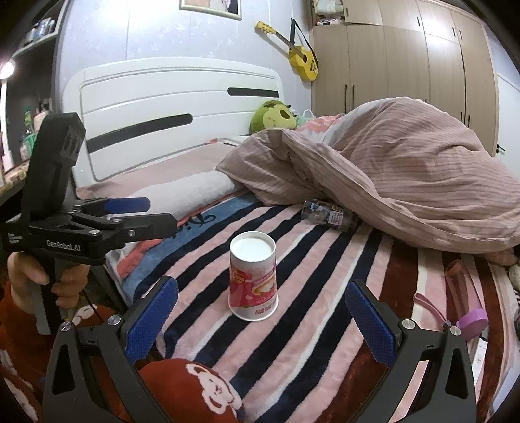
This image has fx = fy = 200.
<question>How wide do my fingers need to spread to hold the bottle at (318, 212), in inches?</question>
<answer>About 2.4 inches.</answer>
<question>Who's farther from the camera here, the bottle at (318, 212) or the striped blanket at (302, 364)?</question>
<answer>The bottle.</answer>
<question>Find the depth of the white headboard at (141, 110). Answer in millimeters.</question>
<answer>About 651 millimeters.</answer>
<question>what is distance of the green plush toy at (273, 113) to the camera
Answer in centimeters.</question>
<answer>About 115.3 centimeters.</answer>
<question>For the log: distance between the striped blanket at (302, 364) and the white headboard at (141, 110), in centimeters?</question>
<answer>About 97.6 centimeters.</answer>
